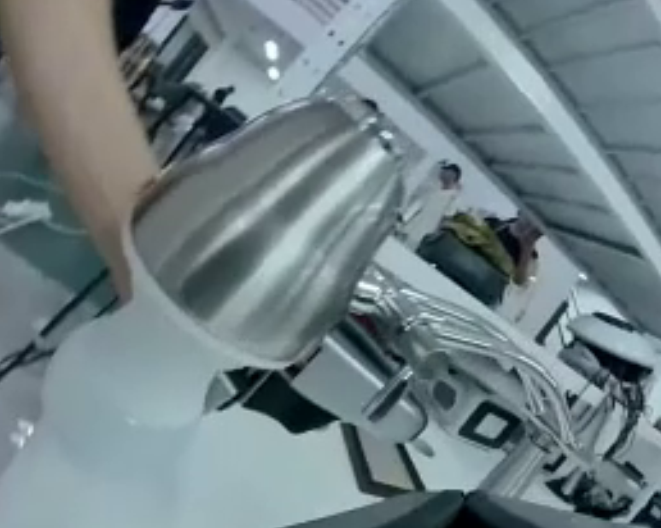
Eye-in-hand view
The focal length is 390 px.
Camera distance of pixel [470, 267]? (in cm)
approx. 110.0 centimeters

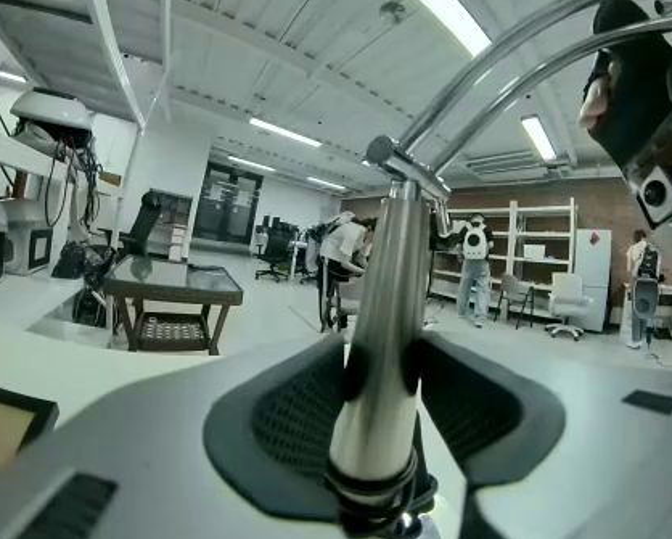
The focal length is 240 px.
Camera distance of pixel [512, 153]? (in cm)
approx. 312.0 centimeters

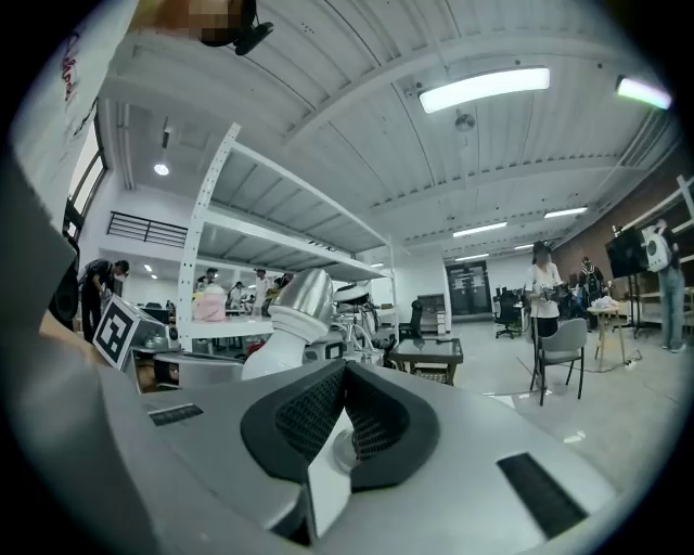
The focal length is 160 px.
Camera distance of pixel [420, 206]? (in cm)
approx. 288.3 centimeters

